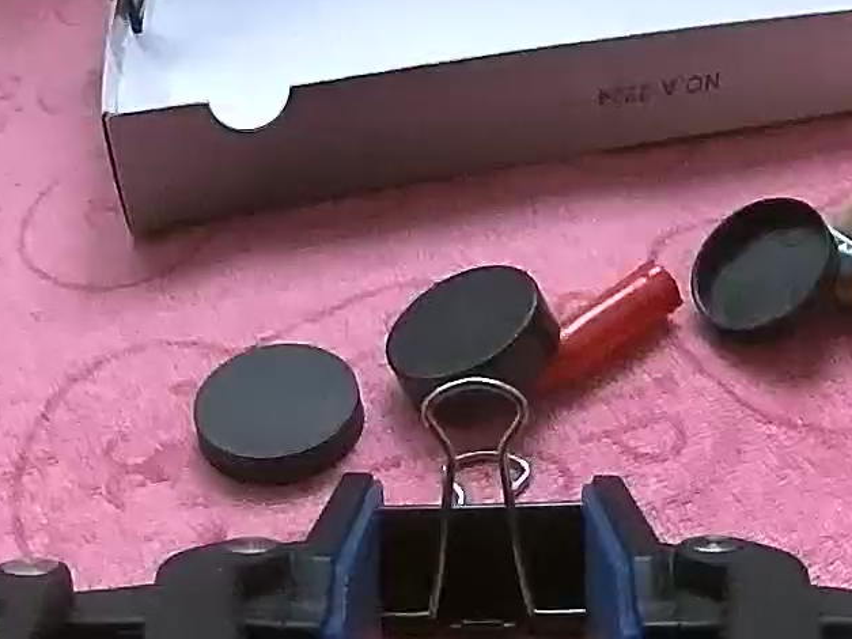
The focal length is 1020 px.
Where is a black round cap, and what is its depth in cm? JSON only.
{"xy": [277, 415], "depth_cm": 19.1}
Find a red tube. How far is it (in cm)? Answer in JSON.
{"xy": [640, 303], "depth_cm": 21.1}
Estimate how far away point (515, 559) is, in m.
0.145
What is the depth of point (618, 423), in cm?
19.5
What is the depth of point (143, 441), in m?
0.195
